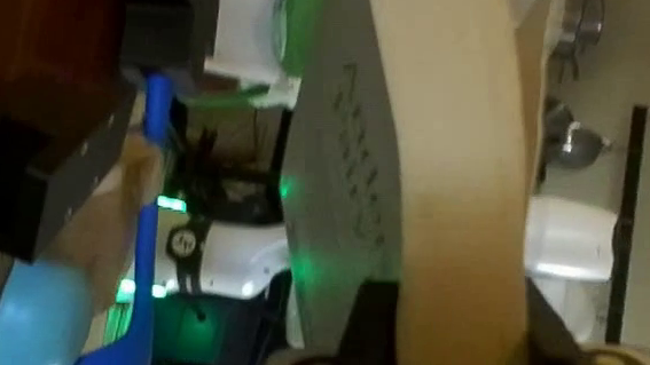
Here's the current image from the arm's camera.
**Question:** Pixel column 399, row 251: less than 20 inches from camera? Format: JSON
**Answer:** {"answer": true}

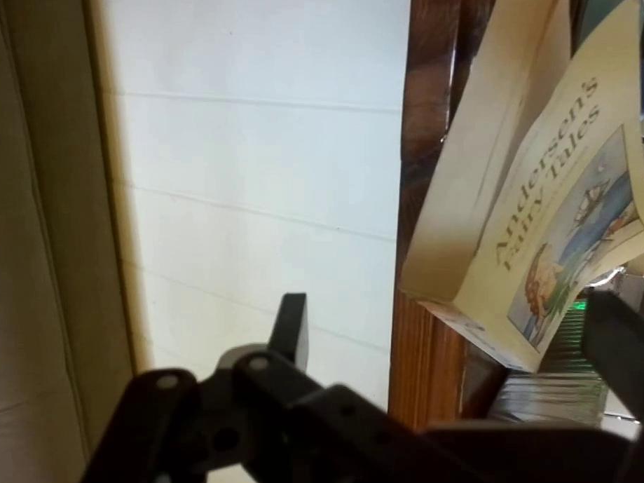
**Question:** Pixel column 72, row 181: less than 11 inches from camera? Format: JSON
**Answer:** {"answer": false}

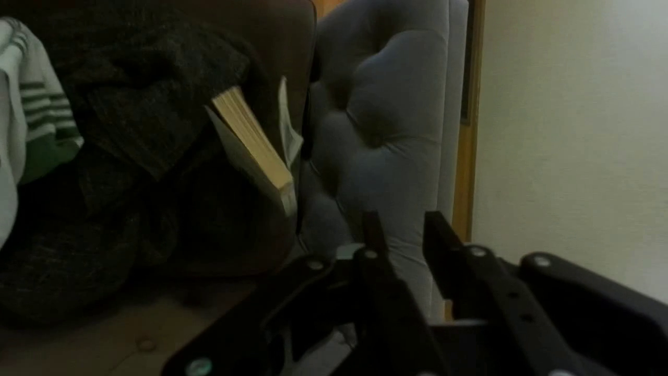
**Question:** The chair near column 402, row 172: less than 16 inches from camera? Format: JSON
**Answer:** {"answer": false}

